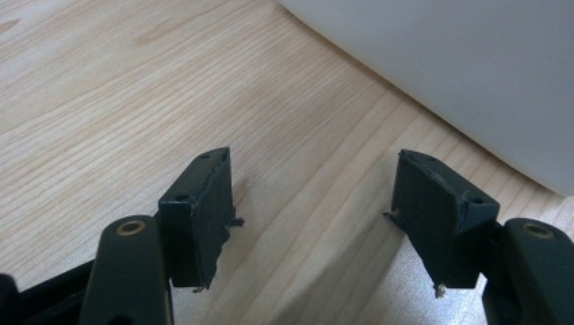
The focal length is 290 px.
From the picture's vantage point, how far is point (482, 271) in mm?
68

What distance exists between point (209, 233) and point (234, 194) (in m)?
0.036

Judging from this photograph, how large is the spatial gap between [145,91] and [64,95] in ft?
0.115

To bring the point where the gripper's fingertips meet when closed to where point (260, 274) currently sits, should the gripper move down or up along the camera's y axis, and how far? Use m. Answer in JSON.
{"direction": "down", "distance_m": 0.029}

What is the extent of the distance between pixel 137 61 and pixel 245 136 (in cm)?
6.5

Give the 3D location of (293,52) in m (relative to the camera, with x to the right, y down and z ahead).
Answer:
(0.003, -0.052, 0.137)

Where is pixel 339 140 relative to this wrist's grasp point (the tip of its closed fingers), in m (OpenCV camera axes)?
(0.011, -0.017, 0.004)

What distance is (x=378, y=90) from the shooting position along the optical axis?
0.128 m

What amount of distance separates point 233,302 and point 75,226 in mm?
62

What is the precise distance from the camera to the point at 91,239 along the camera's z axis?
101 mm

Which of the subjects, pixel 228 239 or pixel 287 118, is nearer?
pixel 228 239

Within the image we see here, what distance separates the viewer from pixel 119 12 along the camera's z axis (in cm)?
14.7

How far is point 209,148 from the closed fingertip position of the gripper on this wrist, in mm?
42

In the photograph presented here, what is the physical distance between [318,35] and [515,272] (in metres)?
0.122

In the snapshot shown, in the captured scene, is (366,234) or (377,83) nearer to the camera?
(366,234)

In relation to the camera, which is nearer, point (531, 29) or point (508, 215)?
point (531, 29)

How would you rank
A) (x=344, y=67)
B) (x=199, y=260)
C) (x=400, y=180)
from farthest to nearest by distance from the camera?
(x=344, y=67) → (x=400, y=180) → (x=199, y=260)

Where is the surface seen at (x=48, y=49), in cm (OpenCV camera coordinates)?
(-11.2, -5.3, 13.7)

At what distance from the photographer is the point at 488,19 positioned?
0.261ft

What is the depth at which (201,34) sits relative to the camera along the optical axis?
14.1cm

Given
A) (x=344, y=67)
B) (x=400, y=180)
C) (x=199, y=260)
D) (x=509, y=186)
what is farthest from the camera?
(x=344, y=67)

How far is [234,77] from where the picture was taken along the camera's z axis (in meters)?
0.130

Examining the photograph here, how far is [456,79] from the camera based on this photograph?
0.326ft

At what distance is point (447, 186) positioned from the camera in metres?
0.070

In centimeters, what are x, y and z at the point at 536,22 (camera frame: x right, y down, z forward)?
(6.2, -3.5, 7.2)

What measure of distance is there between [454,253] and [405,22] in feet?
0.245

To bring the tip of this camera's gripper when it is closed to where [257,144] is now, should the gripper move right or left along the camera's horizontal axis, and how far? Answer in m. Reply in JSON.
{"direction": "left", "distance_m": 0.021}
